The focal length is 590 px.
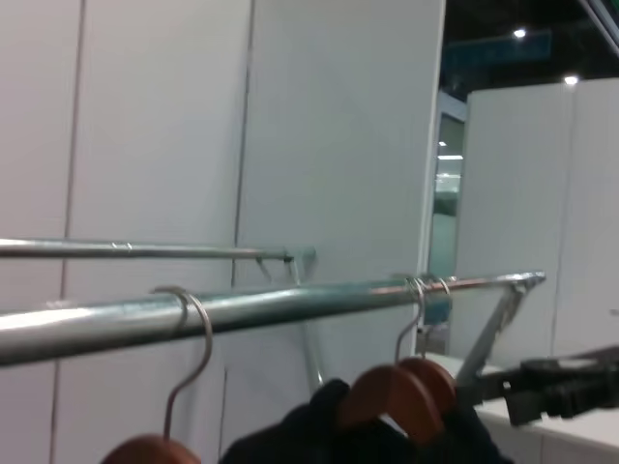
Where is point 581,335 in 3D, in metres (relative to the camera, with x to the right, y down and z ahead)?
(0.976, 0.346, 2.132)

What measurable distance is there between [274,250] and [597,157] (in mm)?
1555

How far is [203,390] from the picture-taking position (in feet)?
3.95

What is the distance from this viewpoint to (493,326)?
0.82m

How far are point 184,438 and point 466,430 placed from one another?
835 mm

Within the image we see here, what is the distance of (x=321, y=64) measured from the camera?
105.1cm

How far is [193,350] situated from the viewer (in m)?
1.17

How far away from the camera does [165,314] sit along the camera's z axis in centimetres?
29.5

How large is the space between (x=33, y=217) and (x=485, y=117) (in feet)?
6.18

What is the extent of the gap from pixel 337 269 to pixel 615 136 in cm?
148.1

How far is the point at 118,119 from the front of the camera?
971mm

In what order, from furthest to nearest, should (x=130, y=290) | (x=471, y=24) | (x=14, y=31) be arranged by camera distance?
(x=471, y=24) > (x=130, y=290) > (x=14, y=31)

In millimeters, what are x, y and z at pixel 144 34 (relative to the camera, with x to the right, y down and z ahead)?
(-271, -340, 989)

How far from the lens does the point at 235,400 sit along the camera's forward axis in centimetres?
123.6

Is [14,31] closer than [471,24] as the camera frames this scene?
Yes

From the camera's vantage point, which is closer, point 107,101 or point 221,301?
point 221,301

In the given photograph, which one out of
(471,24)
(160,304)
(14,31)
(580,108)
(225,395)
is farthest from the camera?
(471,24)

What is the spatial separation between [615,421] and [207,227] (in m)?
1.23

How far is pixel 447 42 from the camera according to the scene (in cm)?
538.3

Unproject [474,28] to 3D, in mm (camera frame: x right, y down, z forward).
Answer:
(1405, -1784, 5051)

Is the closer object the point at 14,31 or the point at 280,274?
the point at 14,31

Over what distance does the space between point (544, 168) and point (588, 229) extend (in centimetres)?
27.3

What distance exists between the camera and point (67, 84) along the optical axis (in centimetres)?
90.1
